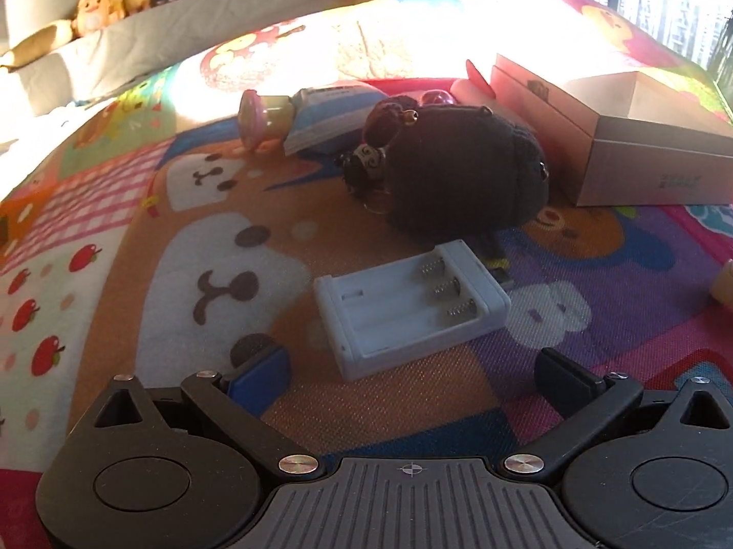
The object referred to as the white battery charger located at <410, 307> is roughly 75 mm long.
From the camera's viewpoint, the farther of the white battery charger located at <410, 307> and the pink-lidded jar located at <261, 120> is the pink-lidded jar.
